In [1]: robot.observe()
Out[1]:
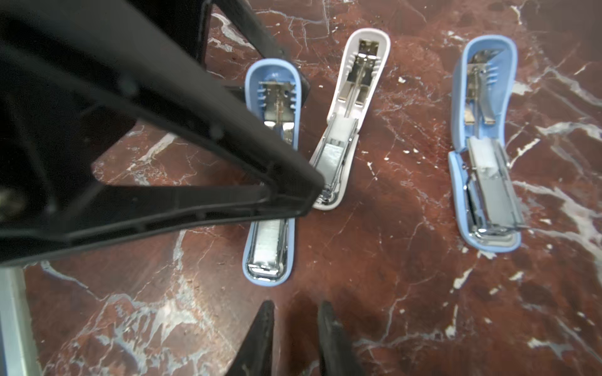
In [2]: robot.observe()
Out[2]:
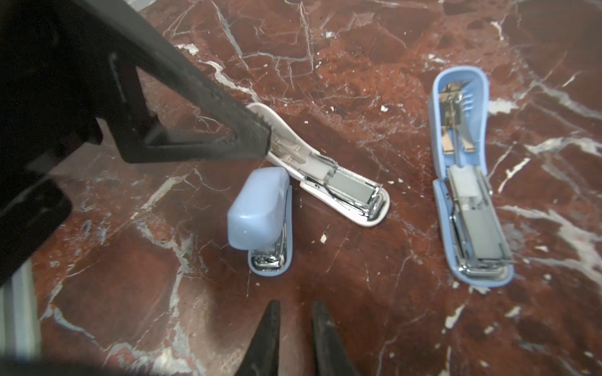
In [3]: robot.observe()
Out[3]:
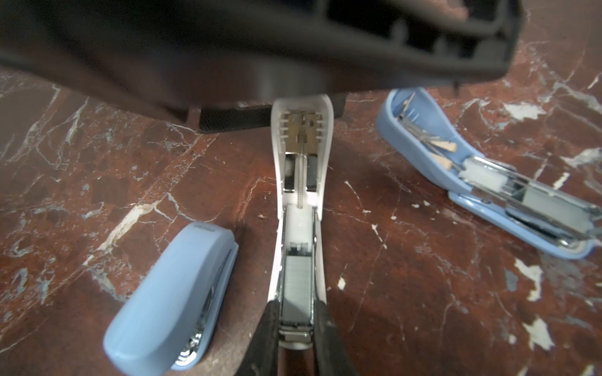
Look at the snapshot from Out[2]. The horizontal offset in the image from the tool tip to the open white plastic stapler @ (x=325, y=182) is 23 mm to the right.
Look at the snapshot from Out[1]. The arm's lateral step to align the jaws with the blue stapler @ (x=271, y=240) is 11 mm to the left.
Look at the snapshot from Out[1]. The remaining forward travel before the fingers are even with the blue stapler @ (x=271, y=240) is 29 mm.
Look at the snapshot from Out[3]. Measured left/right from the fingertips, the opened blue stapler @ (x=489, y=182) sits 99 mm to the right.
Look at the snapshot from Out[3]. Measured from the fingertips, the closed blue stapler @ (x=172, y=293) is 49 mm away.
